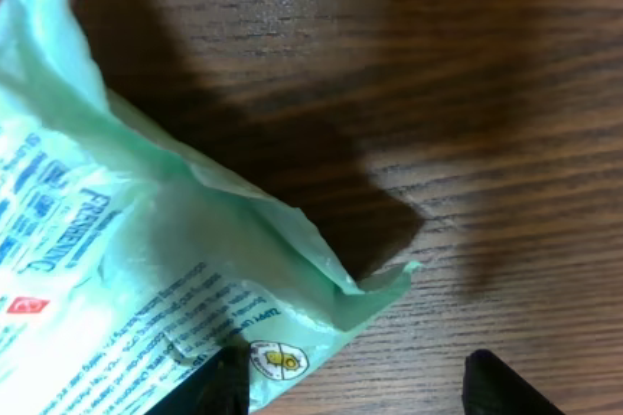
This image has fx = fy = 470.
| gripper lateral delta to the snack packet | 4.4 centimetres left. |
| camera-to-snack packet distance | 8.2 centimetres. |
